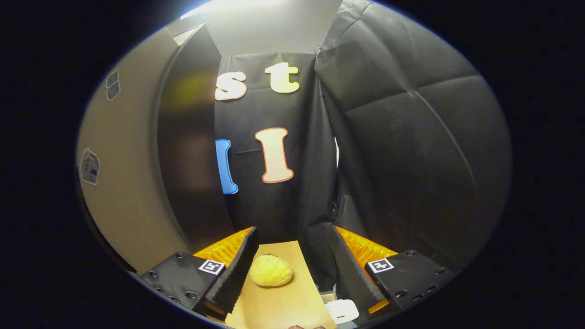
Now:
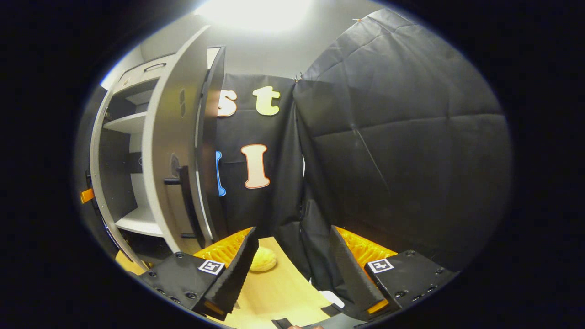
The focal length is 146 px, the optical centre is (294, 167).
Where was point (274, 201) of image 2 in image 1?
[301, 198]
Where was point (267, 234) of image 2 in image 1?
[290, 238]
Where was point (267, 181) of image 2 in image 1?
[290, 172]
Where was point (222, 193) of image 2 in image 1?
[232, 189]
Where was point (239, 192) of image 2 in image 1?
[256, 188]
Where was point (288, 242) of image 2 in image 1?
[315, 248]
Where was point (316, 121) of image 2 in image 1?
[347, 90]
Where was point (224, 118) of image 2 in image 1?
[232, 101]
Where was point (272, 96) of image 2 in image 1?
[289, 72]
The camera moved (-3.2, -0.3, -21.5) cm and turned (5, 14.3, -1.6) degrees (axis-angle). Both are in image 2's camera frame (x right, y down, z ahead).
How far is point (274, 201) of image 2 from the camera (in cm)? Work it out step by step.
In image 1: (301, 198)
Lens distortion: small
With the camera's turn undone = (301, 198) rotated by (-5, -14.3, 1.6) degrees = (263, 212)
Shift in x = 263 - 274 = -11 px
Pixels from centre = 263 - 294 = -31 px
Depth = (focal length · move right - pixels from centre · move ahead) / shift = (146 · (-3.2) - (-31) · (-21.5)) / (-11) = (-467.2 - 666.5) / (-11) = -1133.7 / (-11) = 103.1 cm
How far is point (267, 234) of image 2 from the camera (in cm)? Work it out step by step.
In image 1: (290, 238)
Lens distortion: too large to triangulate
Estimated depth ≈ 98.0 cm
